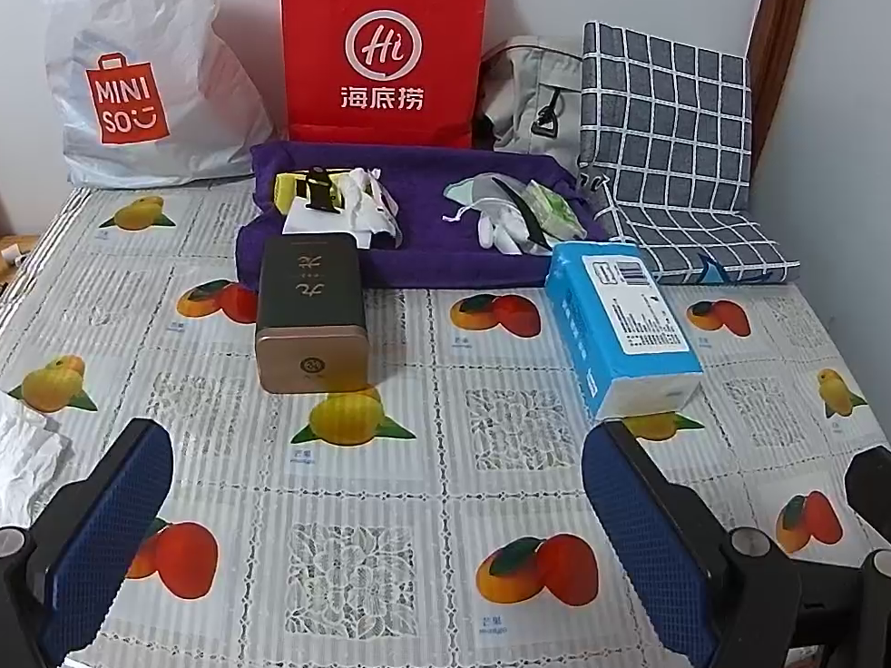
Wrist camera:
1. Does the dark gold-ended box measure wider than 200 mm across? Return a boolean.
false
2. between the dark gold-ended box and the white Miniso bag at pixel column 157, row 103 which is further from camera
the white Miniso bag
3. Tell me the distance between the purple cloth at pixel column 414, row 170 and the red paper bag at pixel column 378, row 18.
185 mm
